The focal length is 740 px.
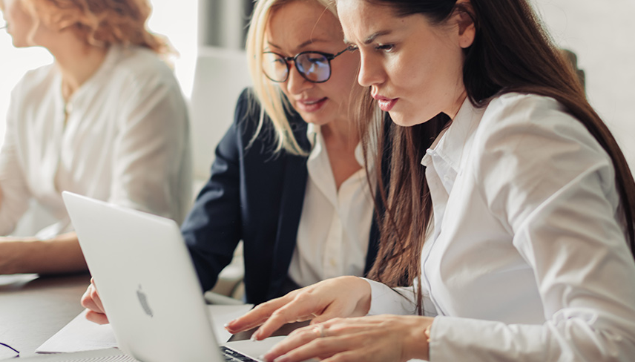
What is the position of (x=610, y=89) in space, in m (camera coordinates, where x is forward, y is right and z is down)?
(1.97, 0.78, -0.25)

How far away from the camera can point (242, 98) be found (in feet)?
5.17

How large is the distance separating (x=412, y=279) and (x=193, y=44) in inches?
81.4

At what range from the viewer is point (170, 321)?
2.32 feet

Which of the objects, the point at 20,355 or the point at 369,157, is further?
the point at 369,157

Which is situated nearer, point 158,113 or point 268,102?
point 268,102

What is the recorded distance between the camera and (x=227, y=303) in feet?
4.35

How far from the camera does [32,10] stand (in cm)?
196

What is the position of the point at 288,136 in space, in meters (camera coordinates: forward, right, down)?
(1.51, -0.06, -0.09)

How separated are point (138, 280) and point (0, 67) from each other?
7.10 feet

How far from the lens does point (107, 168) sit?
191cm

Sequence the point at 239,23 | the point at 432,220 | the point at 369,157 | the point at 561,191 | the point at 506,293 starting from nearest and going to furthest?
the point at 561,191
the point at 506,293
the point at 432,220
the point at 369,157
the point at 239,23

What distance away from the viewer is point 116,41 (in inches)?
78.4

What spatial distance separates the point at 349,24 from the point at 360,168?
571 millimetres

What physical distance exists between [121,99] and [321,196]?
679 millimetres

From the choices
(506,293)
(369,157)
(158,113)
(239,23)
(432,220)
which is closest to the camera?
(506,293)

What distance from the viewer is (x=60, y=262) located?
1.38 m

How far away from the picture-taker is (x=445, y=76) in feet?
3.14

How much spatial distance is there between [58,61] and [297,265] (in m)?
0.98

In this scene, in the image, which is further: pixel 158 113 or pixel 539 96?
pixel 158 113

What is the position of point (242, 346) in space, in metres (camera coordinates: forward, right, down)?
(0.89, -0.09, 0.20)

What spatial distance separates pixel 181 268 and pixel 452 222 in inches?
16.0

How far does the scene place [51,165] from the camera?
2.01 m
